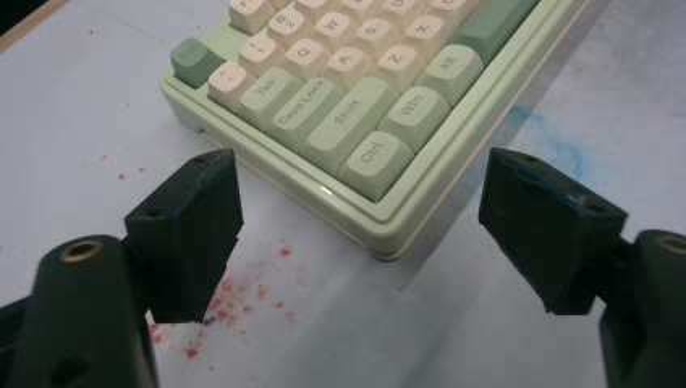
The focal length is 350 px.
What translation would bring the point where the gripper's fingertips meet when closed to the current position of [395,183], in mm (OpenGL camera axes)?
(13, -1, -11)

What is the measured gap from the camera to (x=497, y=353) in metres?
0.108

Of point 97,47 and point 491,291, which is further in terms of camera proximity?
point 97,47

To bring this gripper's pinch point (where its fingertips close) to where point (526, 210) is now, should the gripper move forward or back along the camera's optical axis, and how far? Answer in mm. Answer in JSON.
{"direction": "back", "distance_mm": 21}

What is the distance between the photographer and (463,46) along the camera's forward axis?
0.133 meters

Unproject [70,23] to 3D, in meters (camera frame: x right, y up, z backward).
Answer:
(-0.228, 0.143, -0.291)

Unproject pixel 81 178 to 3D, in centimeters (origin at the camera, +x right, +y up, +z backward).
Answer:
(-14.6, 0.9, -19.4)

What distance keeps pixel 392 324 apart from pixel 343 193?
4.8cm

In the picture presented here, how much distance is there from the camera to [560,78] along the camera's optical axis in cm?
14.9

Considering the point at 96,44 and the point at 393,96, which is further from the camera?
the point at 96,44

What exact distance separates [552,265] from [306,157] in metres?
0.086

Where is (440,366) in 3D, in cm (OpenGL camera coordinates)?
(3.1, -5.4, -11.0)

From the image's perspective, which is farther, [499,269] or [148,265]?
[499,269]

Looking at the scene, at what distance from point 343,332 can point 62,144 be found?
0.210 meters

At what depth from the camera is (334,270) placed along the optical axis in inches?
5.24

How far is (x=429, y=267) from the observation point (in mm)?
125

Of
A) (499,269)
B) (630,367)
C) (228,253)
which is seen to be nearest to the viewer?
(630,367)

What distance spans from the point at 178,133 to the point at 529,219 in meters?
0.177

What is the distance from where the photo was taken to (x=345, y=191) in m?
0.122

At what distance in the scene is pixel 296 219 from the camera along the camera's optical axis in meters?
0.148

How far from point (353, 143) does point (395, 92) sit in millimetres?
27

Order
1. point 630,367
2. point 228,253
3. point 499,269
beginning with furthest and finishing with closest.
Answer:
point 499,269, point 228,253, point 630,367

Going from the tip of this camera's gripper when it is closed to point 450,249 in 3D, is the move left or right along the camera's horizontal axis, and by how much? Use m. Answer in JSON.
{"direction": "right", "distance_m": 0.034}

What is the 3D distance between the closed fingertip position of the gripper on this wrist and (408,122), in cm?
3.0

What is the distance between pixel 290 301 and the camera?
0.431ft

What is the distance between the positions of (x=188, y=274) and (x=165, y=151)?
13.4 centimetres

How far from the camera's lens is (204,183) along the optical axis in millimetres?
86
